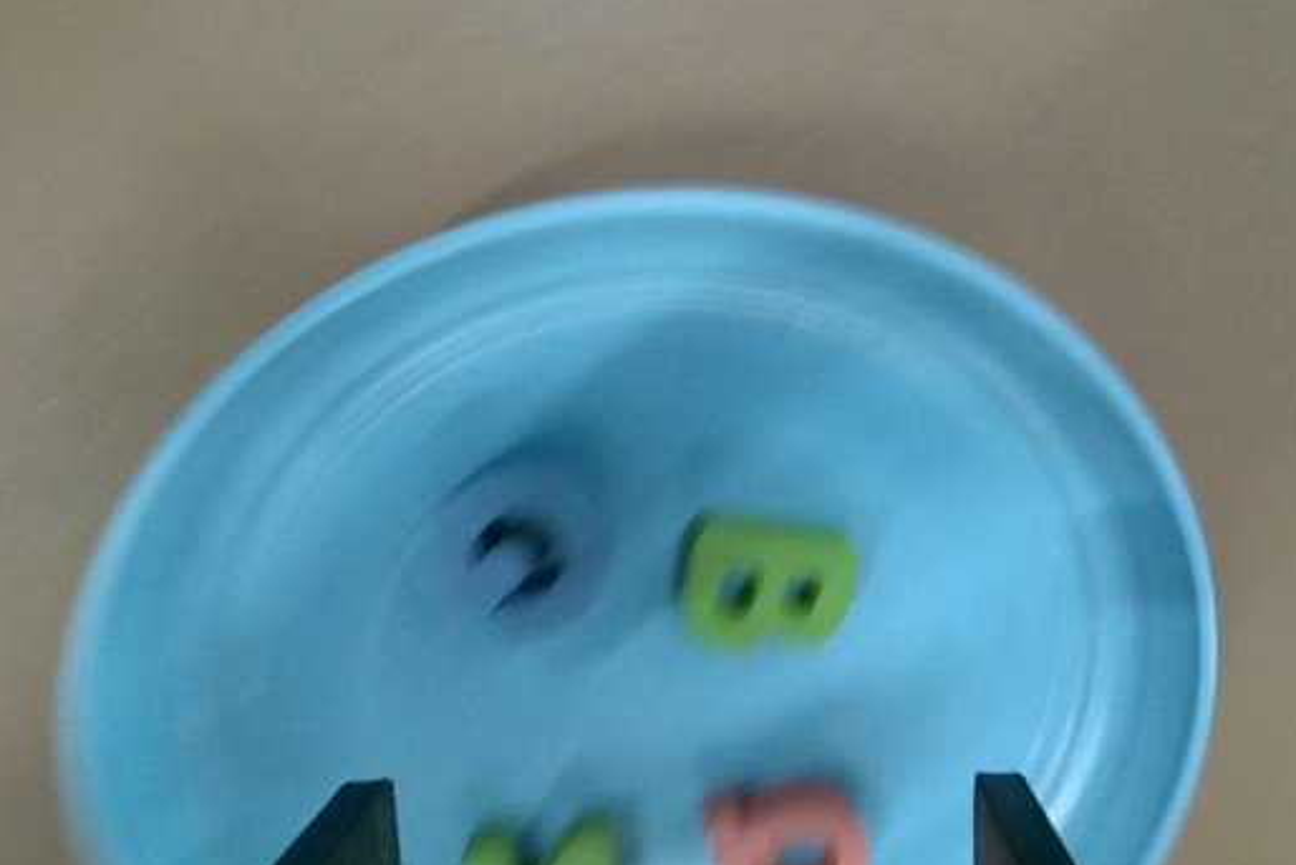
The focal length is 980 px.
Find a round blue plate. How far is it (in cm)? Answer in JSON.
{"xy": [999, 359], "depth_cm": 16.5}
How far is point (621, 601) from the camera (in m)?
0.185
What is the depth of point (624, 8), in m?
0.155
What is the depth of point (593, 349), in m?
0.165
